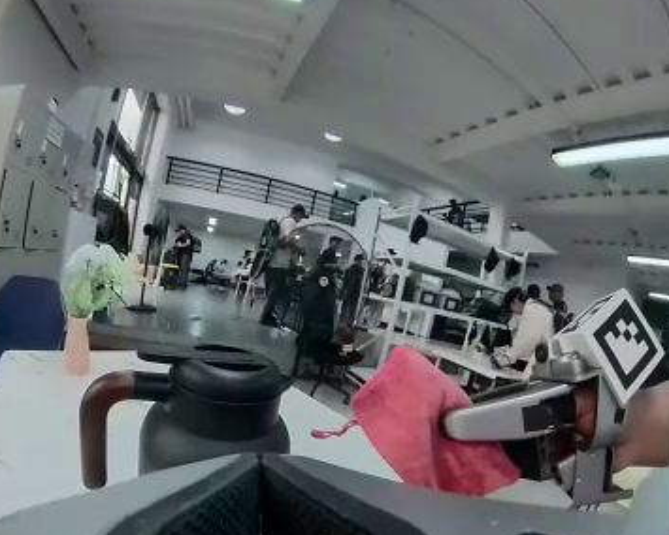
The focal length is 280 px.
Q: Going by depth from the camera, is the spot at x=123, y=68 the nearer one relative to the spot at x=104, y=411?
A: No
B: Yes
A: A
Q: Going by depth from the camera, is the spot at x=456, y=138 the nearer one relative to the spot at x=238, y=72?
A: No
B: Yes
A: A
Q: From this vantage point, how far off is the spot at x=487, y=172?
A: 3.7m
B: 2.0m
A: A
Q: how far apart the spot at x=426, y=147 and the spot at x=456, y=138
A: 0.6m
B: 0.4m
C: 0.8m
A: B
Q: Report the depth value at the spot at x=455, y=296.
A: 3.2m
B: 6.5m
A: A
Q: camera to the spot at x=426, y=147 distance pls
A: 6.5m
B: 3.4m
A: B
Q: Estimate the real-world distance between the spot at x=487, y=172 and the spot at x=455, y=296.
A: 1.0m
B: 1.7m
A: B
Q: How far apart, point to point, are the spot at x=238, y=72 and the spot at x=104, y=411?
A: 6.7m
B: 3.1m
C: 4.5m
D: 9.8m
A: B
